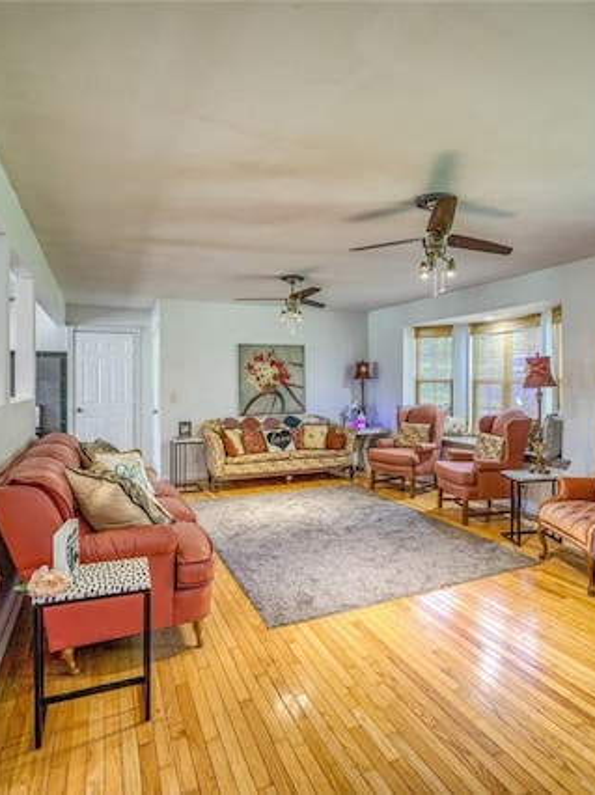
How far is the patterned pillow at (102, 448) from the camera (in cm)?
399.0
